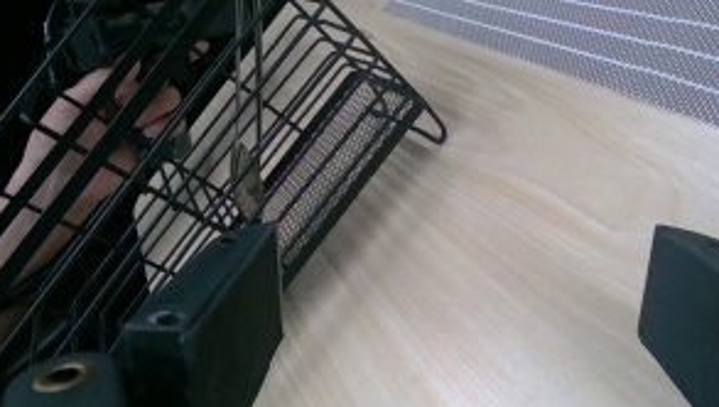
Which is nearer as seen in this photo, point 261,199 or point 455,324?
point 455,324

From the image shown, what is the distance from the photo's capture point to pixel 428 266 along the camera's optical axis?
24.1cm

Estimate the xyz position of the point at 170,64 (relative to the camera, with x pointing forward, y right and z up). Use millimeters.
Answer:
(207, -70, 52)

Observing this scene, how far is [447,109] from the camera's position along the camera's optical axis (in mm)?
287

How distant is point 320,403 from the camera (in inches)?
9.72

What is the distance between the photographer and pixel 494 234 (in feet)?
0.73

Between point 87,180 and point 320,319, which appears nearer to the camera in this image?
point 87,180

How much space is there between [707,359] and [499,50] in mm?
229

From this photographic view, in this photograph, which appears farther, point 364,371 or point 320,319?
point 320,319

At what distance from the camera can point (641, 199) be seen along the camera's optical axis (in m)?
0.18

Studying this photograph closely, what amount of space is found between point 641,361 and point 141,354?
0.491ft

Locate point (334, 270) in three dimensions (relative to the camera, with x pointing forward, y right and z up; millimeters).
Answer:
(287, -12, -36)

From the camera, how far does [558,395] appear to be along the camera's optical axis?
17.1 centimetres

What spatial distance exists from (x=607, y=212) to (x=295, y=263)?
0.14m

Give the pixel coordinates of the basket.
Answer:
[195, 128]

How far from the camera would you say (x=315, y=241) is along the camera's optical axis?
25.7 cm

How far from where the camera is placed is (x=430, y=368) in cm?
21.3

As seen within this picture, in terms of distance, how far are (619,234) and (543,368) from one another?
0.181ft
